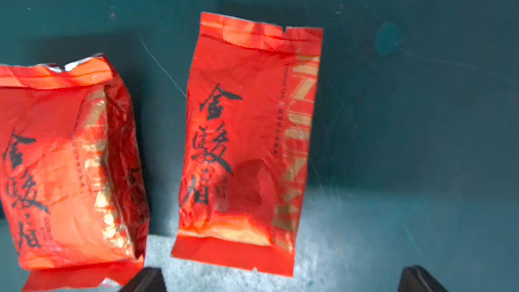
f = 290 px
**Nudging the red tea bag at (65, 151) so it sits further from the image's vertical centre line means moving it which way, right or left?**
Left.

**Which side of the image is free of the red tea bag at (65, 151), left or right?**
Right.

